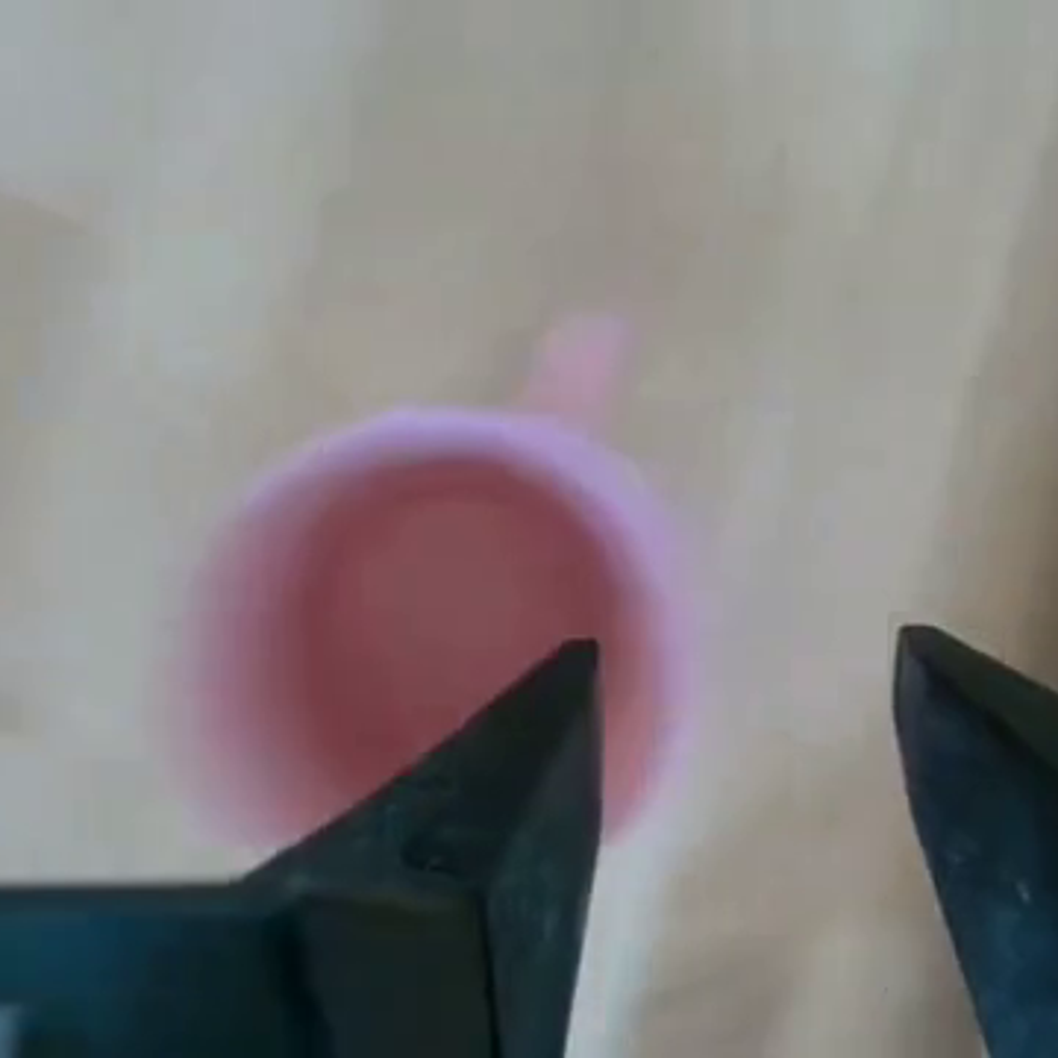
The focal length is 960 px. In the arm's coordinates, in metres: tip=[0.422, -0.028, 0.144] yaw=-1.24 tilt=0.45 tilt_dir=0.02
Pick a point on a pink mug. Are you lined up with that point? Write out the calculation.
Pink mug: pixel (448, 545)
Where the gripper would land: (616, 642)
Error right in the image ≈ -0.045 m
Error up in the image ≈ 0.026 m
Image right, in the arm's axes = (cos(yaw), sin(yaw)) = (cos(-1.24), sin(-1.24)) = (0.325, -0.946)
Image up, in the arm's axes = (-sin(yaw), cos(yaw)) = (0.946, 0.325)
Move = error right × image right + error up × image up = -0.045 × (0.325, -0.946) + 0.026 × (0.946, 0.325) = (0.010, 0.051) m
Target = tip + move = (0.422, -0.028) + (0.010, 0.051) = (0.432, 0.023) m
Distance to move = √(0.010² + 0.051²) = 0.052 m
Lined up (within 0.02 m)? 0.052 ≥ 0.02, so no
